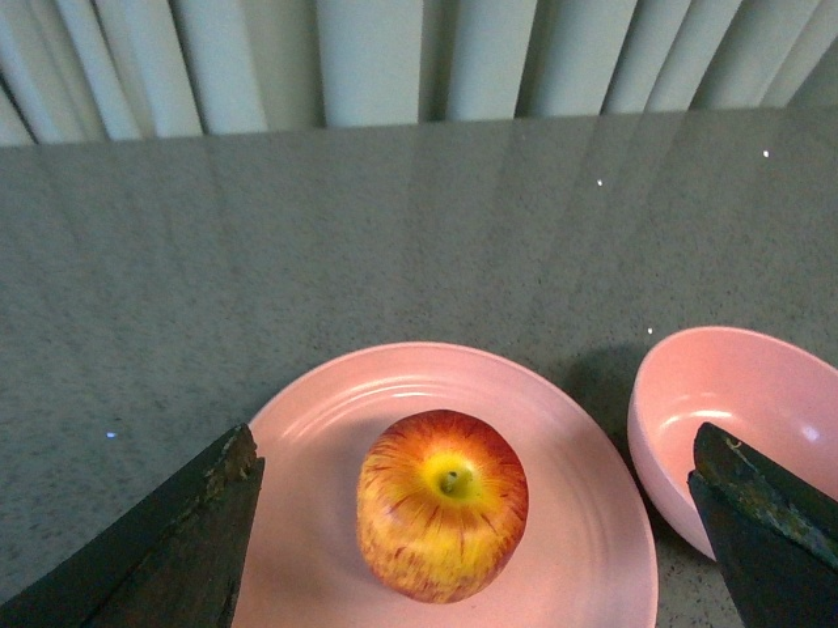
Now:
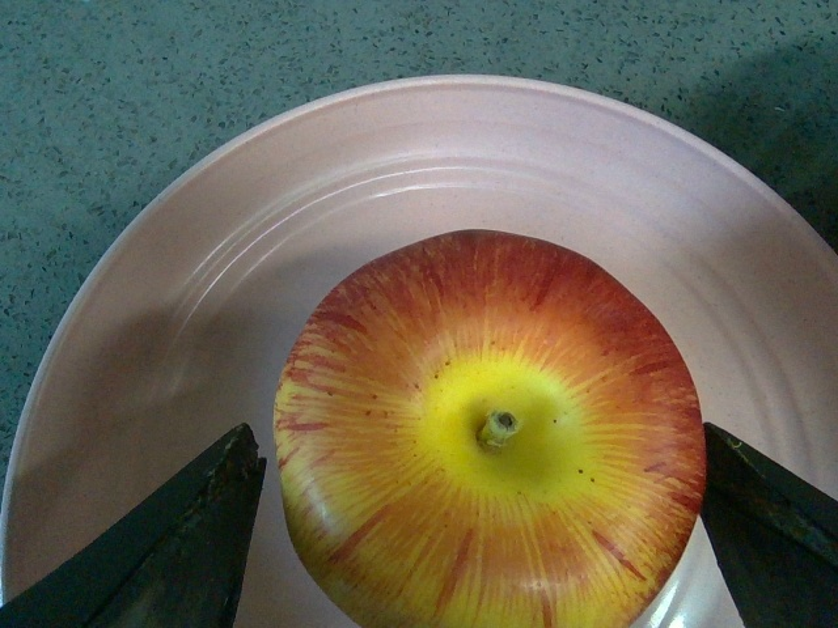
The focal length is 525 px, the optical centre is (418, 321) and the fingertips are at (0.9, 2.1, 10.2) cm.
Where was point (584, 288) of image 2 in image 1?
[486, 433]
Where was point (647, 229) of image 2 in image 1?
[533, 428]
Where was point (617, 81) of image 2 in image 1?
[526, 353]
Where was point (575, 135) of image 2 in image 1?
[499, 378]
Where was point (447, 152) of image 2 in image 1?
[435, 378]
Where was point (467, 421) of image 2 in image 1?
[439, 477]
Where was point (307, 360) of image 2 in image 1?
[382, 446]
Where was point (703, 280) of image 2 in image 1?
[561, 457]
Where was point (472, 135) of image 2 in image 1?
[448, 372]
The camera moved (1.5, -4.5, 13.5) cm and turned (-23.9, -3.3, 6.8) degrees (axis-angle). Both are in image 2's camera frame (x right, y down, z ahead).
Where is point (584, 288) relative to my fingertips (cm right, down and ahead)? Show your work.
Match in image 1: (486, 433)
Lens distortion: small
With the camera's turn undone = (486, 433) rotated by (23.9, 3.3, -6.8) degrees = (517, 200)
Disparity in y = 200 - 288 = -88 px
Pixels from centre = 200 - 321 = -121 px
Depth = (focal length * move down - pixels from centre * move ahead) / disparity = (525 * (-4.5) - (-121) * 13.5) / (-88) = (-2362.5 - (-1633.5)) / (-88) = -729 / (-88) = 8.3 cm
Right of the camera = (x - centre x) * depth / focal length = (584 - 418) * 8.3 / 525 = 2.6 cm
Down from the camera = (y - centre y) * depth / focal length = (288 - 321) * 8.3 / 525 = -0.5 cm
From the fingertips = (right, down, depth) - fingertips = (2.6, -0.5, 8.3) - (0.9, 2.1, 10.2) = (1.7, -2.6, -1.9) cm
Is that point where the fingertips would close? no
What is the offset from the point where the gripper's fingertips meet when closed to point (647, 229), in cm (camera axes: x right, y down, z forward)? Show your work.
Match in image 1: (533, 428)
Lens distortion: small
With the camera's turn undone = (533, 428) rotated by (23.9, 3.3, -6.8) degrees = (565, 189)
Disparity in x = 565 - 647 = -82 px
Pixels from centre = 565 - 418 = 147 px
Depth = (focal length * move right - pixels from centre * move ahead) / disparity = (525 * 1.5 - 147 * 13.5) / (-82) = (787.5 - 1984.5) / (-82) = -1197 / (-82) = 14.6 cm
Right of the camera = (x - centre x) * depth / focal length = (647 - 418) * 14.6 / 525 = 6.4 cm
Down from the camera = (y - centre y) * depth / focal length = (229 - 321) * 14.6 / 525 = -2.6 cm
From the fingertips = (right, down, depth) - fingertips = (6.4, -2.6, 14.6) - (0.9, 2.1, 10.2) = (5.5, -4.7, 4.4) cm
Is that point where the fingertips would close? no
